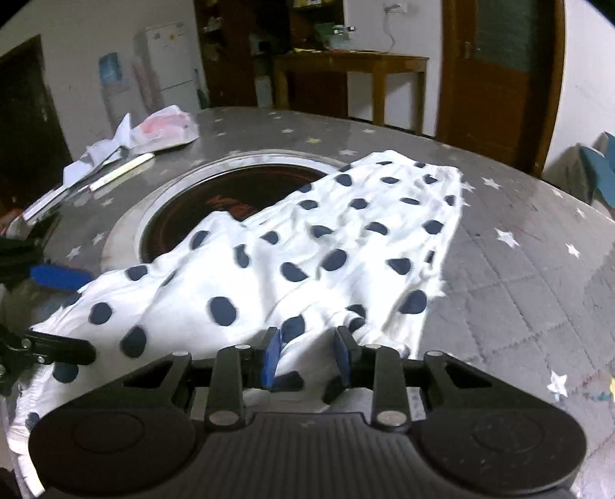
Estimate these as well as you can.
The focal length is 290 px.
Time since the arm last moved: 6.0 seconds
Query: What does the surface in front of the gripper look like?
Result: It is a grey tabletop decorated with small stars.
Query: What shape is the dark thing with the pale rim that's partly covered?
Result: It is round.
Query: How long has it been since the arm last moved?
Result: 6.0 seconds
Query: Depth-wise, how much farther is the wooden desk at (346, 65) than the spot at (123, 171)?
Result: Around 814 millimeters, I think.
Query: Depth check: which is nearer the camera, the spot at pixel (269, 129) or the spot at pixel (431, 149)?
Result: The spot at pixel (431, 149) is nearer.
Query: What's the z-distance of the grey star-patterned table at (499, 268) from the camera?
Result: Somewhere near 208 millimeters.
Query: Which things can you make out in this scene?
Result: I can see a white cloth with dark spots, a round dark object with a pale rim, a pinkish-white packet, a wooden desk and a brown door.
